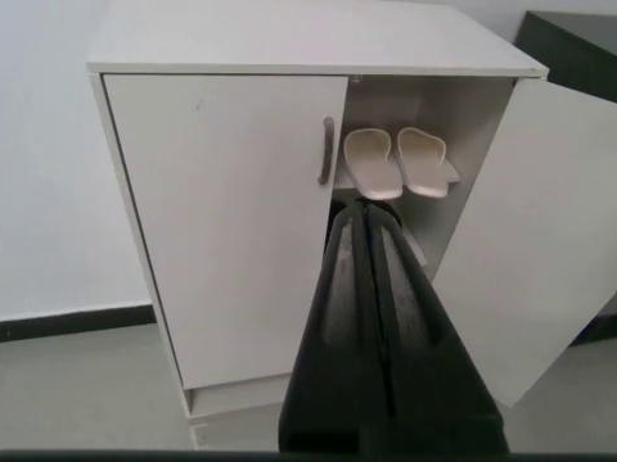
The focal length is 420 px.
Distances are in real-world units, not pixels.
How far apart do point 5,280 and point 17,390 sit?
0.233 m

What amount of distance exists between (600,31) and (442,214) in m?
0.369

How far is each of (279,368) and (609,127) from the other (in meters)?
0.641

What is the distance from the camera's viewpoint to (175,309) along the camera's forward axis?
0.595 meters

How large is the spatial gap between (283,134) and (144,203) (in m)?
0.166

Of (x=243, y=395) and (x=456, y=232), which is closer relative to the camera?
(x=456, y=232)

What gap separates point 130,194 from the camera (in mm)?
447

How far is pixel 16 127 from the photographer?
65.4 cm

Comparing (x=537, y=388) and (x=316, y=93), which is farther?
(x=537, y=388)

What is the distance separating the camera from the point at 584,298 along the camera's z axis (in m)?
0.585

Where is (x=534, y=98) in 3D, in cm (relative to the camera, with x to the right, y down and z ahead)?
(26.5, -15.6, 48.1)

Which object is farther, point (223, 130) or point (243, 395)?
point (243, 395)

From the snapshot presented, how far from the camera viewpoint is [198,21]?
0.458 m

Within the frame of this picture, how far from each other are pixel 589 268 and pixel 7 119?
863 mm

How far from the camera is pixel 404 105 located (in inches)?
30.13

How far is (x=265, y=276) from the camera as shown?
59.7 centimetres

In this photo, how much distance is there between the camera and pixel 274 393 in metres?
0.897

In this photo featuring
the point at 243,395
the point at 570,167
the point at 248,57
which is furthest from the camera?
the point at 243,395

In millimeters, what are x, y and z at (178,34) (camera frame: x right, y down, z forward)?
(-127, -193, 421)

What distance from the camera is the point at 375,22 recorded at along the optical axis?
0.523 meters

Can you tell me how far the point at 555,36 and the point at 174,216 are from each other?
0.623m

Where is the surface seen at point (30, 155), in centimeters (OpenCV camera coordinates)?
(-43.8, -11.8, 68.7)

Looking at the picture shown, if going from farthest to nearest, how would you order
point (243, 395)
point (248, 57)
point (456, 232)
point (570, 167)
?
point (243, 395)
point (456, 232)
point (570, 167)
point (248, 57)
